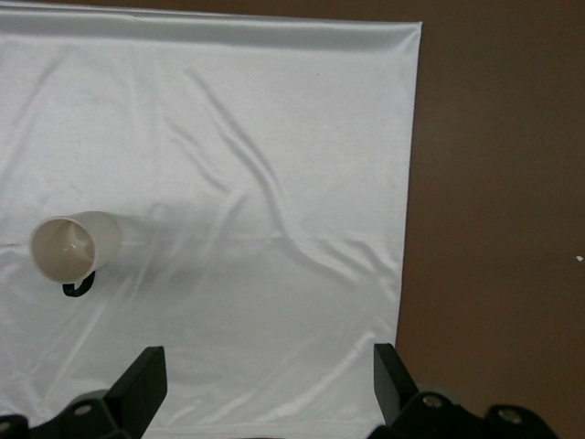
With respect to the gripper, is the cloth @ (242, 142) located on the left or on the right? left
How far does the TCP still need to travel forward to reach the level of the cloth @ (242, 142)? approximately 0.402m
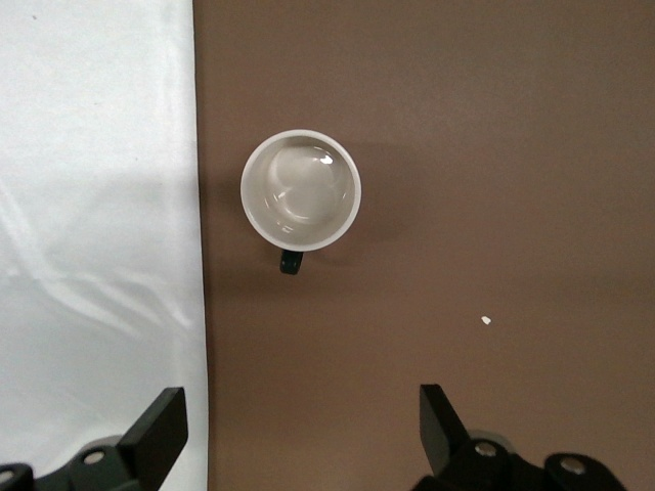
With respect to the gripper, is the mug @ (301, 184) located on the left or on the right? left
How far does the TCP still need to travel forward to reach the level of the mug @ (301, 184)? approximately 0.243m
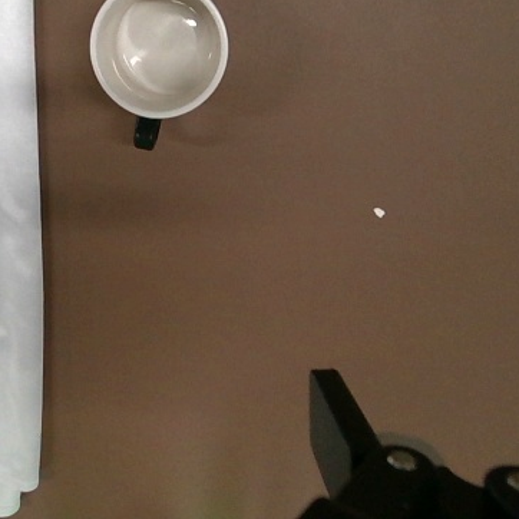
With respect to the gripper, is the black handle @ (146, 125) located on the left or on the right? left
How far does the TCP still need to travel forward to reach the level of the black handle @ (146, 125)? approximately 0.271m
